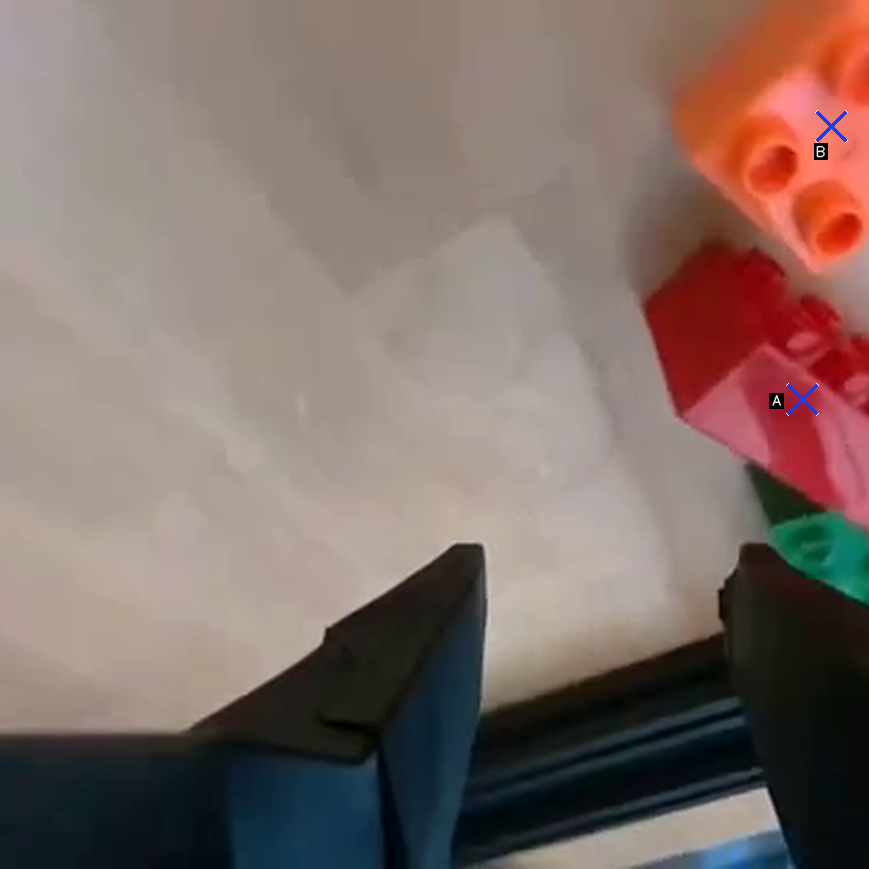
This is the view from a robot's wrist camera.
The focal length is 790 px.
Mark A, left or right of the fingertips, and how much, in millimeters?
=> Right: 34 millimeters
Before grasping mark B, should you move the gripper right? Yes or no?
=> Yes
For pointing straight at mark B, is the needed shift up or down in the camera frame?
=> Up
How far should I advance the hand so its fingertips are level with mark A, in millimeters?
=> ~30 millimeters
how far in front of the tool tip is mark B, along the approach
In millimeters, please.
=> ~22 millimeters
